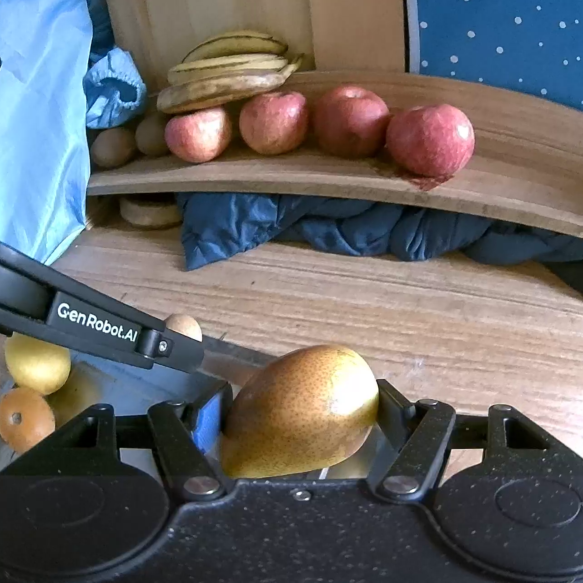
Tell me the distance from the viewpoint to the pear at column 304, row 413. I need it in m.
=> About 0.109 m.
Looking at the pear at column 304, row 413, how wide is it? I need it in m.
=> About 0.057 m.
